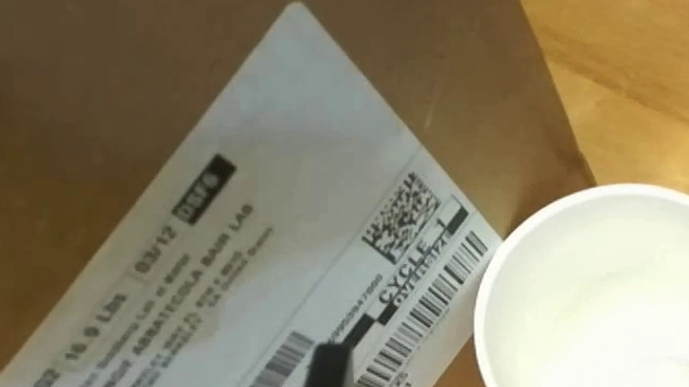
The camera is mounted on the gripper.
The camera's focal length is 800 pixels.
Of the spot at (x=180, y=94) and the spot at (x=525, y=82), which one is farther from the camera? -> The spot at (x=525, y=82).
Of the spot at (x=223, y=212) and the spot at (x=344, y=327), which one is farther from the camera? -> The spot at (x=344, y=327).
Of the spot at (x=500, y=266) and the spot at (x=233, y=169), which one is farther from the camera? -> The spot at (x=500, y=266).
